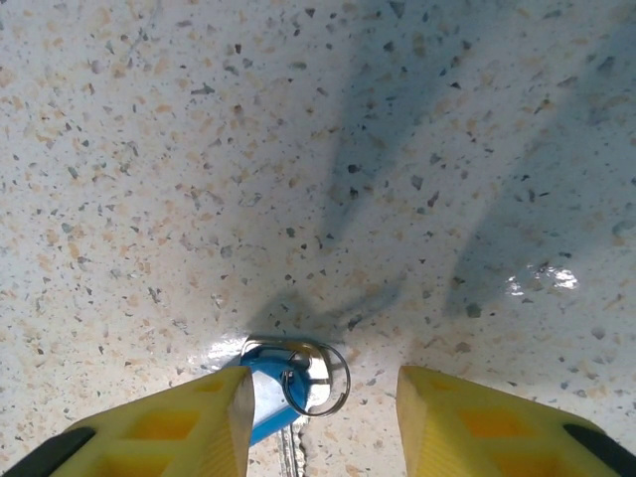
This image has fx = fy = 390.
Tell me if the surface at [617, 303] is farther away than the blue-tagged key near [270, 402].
No
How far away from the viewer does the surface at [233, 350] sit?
107 millimetres
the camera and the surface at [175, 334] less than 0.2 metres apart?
Yes
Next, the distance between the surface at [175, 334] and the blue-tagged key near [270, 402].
33 millimetres
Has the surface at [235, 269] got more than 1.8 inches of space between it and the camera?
Yes
